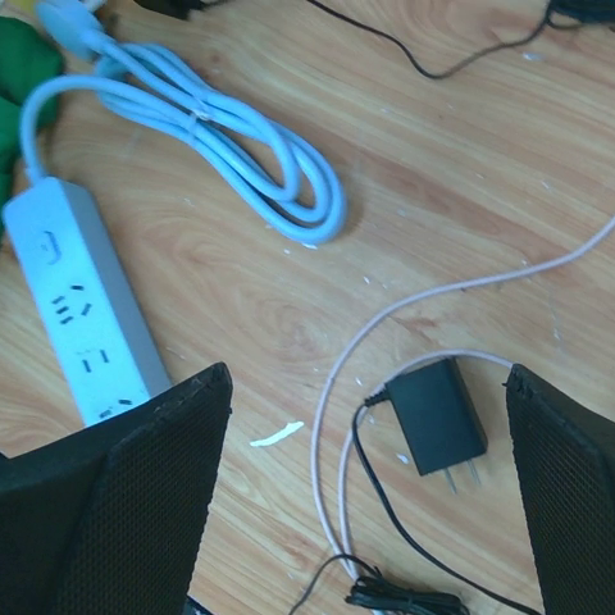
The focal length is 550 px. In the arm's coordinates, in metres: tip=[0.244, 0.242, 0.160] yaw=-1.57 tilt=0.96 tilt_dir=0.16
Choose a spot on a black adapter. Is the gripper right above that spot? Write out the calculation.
Black adapter: pixel (427, 391)
Where the gripper would land: (430, 363)
Gap right in the picture ≈ -0.002 m
Gap up in the picture ≈ -0.013 m
Picture right, in the arm's axes = (cos(yaw), sin(yaw)) = (cos(-1.57), sin(-1.57)) = (0.001, -1.000)
Picture up, in the arm's axes = (-sin(yaw), cos(yaw)) = (1.000, 0.001)
Move = gap right · picture right + gap up · picture up = -0.002 · (0.001, -1.000) + (-0.013) · (1.000, 0.001) = (-0.013, 0.002) m
Target = tip + move = (0.244, 0.242) + (-0.013, 0.002) = (0.231, 0.244) m
Length of the move = √((-0.013)² + 0.002²) = 0.013 m
Lined up (within 0.02 m)? 0.013 < 0.02, so yes
